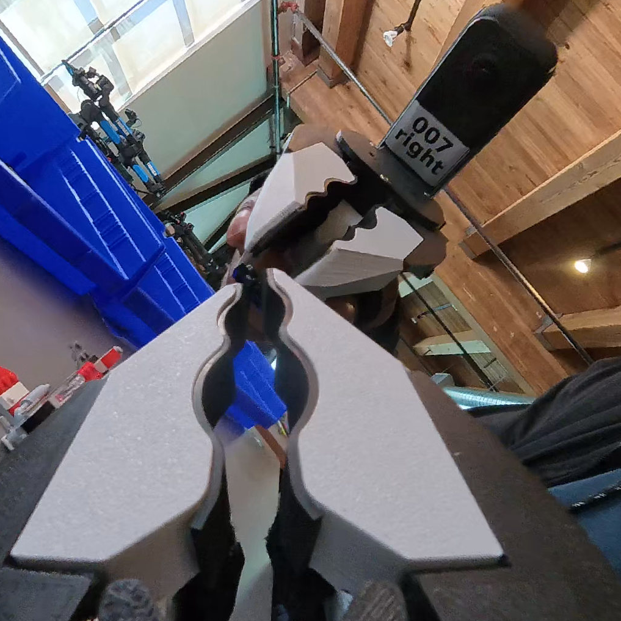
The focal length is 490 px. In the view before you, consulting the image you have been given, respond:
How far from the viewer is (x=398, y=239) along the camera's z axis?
21.8 centimetres

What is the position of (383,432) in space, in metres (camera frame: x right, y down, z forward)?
(0.012, 0.021, 0.084)

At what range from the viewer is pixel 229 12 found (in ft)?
14.69

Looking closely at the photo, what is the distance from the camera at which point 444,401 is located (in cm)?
9.3

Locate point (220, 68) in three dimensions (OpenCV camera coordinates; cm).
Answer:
(-94.4, -239.0, 497.9)

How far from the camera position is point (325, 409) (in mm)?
88

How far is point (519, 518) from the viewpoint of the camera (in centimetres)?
7.2

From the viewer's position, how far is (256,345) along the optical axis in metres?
0.78

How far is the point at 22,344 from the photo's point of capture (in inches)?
11.92

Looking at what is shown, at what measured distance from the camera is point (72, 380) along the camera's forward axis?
26.5cm

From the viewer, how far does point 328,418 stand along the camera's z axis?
0.281ft

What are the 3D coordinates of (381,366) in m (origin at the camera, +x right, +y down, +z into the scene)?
(0.013, 0.012, 0.100)
